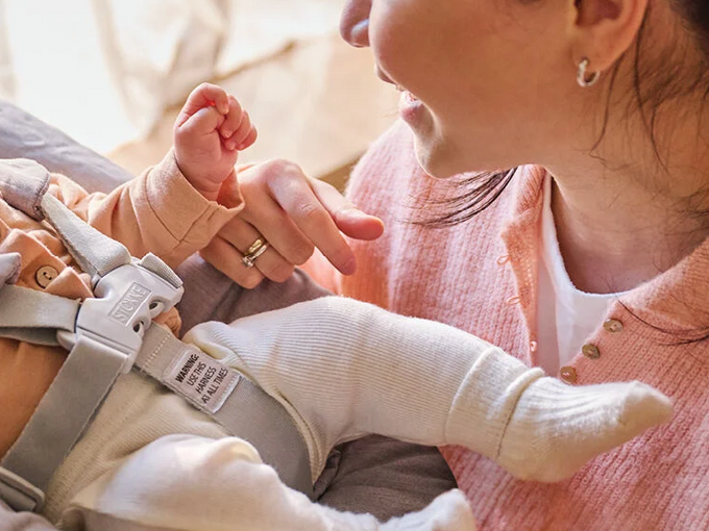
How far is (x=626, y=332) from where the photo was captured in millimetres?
1069

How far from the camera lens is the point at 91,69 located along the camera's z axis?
2.39 meters

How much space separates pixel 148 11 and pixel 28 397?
5.32 feet

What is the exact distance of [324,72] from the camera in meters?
2.76

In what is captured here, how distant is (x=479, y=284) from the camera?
1231 mm

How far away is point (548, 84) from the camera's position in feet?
3.32

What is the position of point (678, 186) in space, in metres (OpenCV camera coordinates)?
(0.30, -0.07, 1.10)

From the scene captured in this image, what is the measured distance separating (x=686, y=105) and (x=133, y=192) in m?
0.53

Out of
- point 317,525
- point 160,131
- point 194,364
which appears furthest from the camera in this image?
point 160,131

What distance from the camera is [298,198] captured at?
3.86 feet

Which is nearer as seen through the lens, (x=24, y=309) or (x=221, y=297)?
(x=24, y=309)

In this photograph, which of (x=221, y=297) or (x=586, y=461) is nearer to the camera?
(x=586, y=461)

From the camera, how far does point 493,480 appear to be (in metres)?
1.12

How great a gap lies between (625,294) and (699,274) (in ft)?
0.23

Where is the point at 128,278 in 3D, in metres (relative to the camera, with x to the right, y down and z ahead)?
(-0.20, 0.01, 1.05)

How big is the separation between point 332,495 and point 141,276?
258mm

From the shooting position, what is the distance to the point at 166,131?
2491 mm

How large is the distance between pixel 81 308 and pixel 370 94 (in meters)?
1.79

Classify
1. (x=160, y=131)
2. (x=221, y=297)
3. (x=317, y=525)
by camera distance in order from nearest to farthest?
(x=317, y=525)
(x=221, y=297)
(x=160, y=131)

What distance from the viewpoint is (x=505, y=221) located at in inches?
48.0

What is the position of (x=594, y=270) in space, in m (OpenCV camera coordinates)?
(0.24, 0.00, 1.20)

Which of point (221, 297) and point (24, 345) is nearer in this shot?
point (24, 345)

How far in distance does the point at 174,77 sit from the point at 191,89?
4 cm
